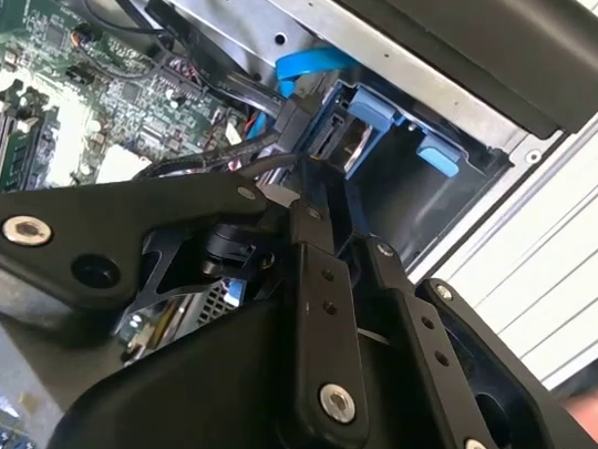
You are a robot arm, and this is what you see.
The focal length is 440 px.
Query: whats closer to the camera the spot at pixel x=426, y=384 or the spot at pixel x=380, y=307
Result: Comparing the spot at pixel x=426, y=384 with the spot at pixel x=380, y=307, the nearer to the camera is the spot at pixel x=426, y=384.
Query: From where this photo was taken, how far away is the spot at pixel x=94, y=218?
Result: Along the camera's viewing axis, the spot at pixel x=94, y=218 is 7.9 cm out.
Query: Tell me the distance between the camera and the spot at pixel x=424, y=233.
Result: From the viewpoint of this photo, the spot at pixel x=424, y=233 is 19.2 cm away.
